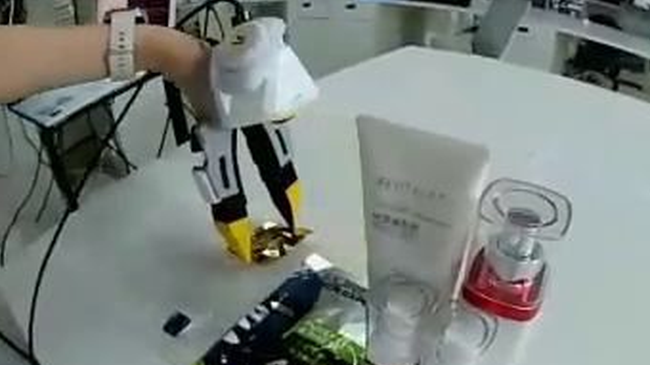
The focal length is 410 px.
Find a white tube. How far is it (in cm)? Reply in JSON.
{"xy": [421, 174], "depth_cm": 16.6}
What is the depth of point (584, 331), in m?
0.309
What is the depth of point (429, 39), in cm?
285.8
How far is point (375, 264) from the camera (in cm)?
20.1
